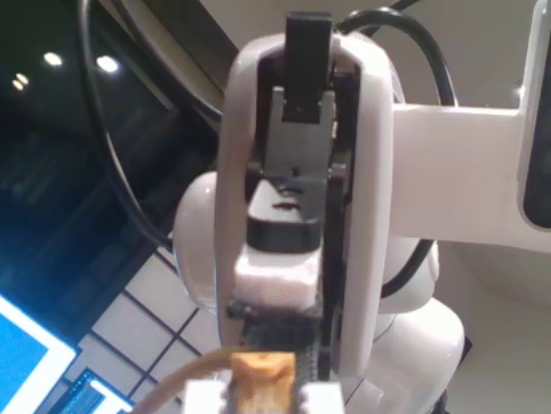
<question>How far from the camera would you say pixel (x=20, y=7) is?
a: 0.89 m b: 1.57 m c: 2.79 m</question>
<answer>c</answer>
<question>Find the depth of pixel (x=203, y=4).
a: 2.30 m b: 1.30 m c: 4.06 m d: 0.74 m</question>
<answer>a</answer>
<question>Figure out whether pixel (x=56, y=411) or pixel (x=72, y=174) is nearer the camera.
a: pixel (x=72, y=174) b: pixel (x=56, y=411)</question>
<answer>b</answer>
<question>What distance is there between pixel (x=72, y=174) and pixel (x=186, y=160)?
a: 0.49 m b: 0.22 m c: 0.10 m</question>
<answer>a</answer>
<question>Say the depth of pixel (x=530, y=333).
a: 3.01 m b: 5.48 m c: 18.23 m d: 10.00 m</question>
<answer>a</answer>
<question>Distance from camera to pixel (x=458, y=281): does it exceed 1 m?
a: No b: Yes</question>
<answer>b</answer>
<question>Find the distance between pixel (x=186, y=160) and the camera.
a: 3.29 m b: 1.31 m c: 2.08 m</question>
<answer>a</answer>
